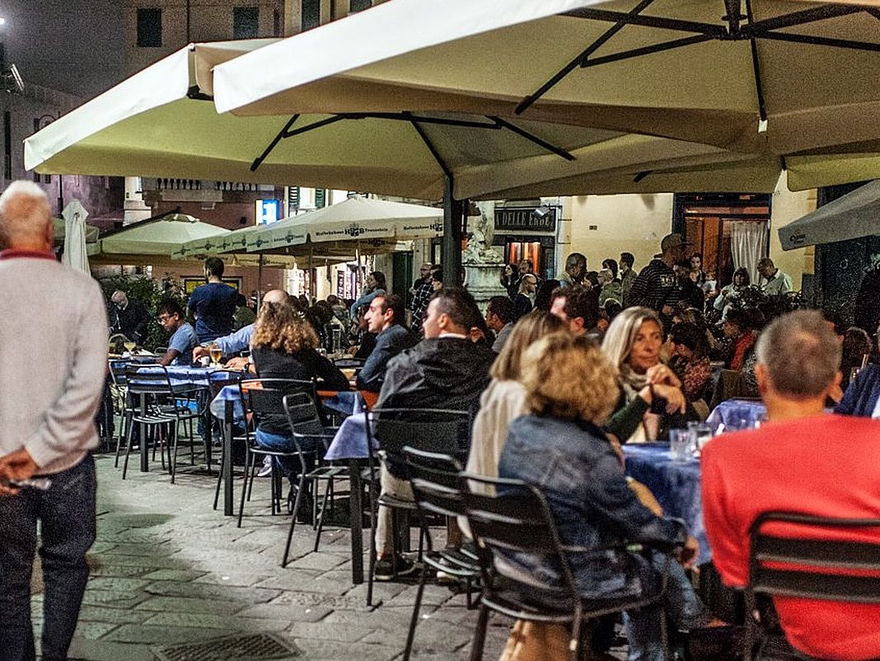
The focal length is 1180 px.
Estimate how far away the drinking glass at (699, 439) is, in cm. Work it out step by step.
Endpoints: (699, 423), (699, 452)
Physical size ≈ 12.2 cm
Apparent size = 452 - 423 = 29 px
Distance = focal length · physical size / apparent size = 1180 · 12.2 / 29 = 496.4 cm
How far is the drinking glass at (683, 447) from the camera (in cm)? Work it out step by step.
Endpoints: (683, 429), (683, 460)
Physical size ≈ 12.6 cm
Apparent size = 460 - 429 = 31 px
Distance = focal length · physical size / apparent size = 1180 · 12.6 / 31 = 479.6 cm
